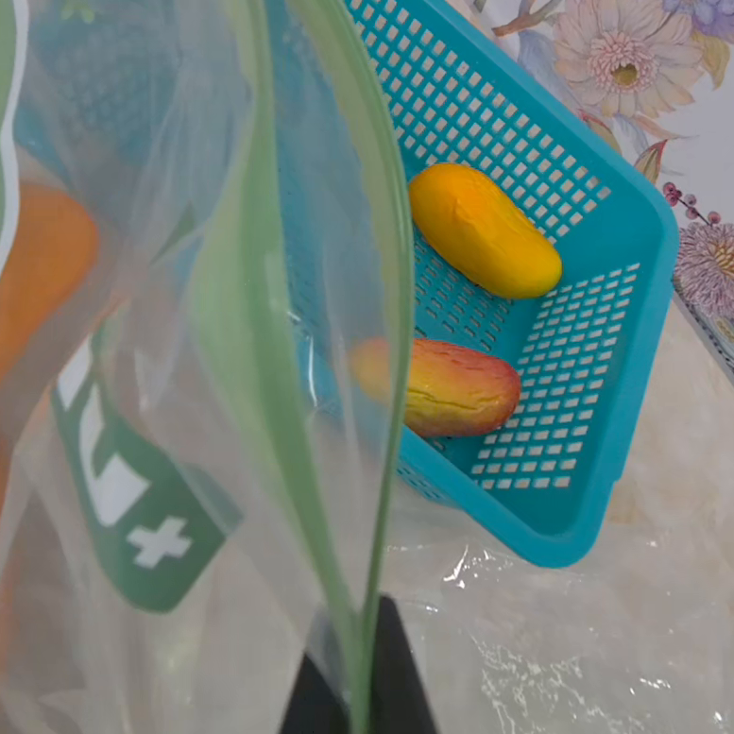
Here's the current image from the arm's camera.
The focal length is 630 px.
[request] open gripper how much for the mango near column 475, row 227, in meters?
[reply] roughly 0.058 meters
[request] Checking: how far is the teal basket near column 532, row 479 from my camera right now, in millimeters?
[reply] Looks like 349 millimeters.
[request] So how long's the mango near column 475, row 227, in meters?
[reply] Probably 0.113 meters.
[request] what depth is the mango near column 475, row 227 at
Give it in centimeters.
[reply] Maybe 42.8 centimeters.
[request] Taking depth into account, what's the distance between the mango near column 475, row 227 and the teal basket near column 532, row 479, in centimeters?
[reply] roughly 15.8 centimeters
